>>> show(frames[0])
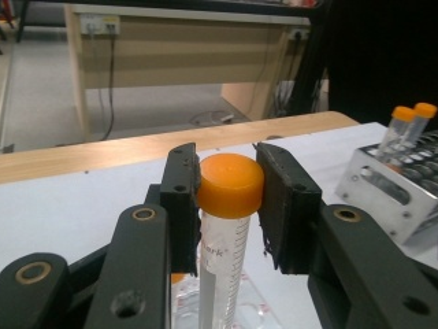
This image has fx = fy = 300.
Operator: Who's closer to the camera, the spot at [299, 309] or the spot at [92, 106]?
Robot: The spot at [299, 309].
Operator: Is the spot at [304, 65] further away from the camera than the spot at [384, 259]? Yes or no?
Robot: Yes.
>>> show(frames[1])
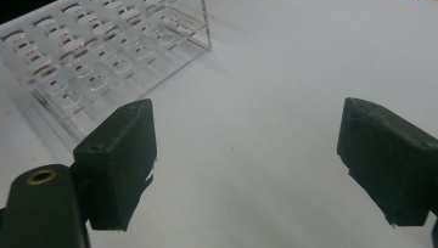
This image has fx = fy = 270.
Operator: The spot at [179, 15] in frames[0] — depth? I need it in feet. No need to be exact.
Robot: 5 feet.
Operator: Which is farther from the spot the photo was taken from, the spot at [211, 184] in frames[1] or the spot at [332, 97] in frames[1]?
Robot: The spot at [332, 97] in frames[1].
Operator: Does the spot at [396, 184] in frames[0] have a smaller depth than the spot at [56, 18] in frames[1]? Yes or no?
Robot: No.
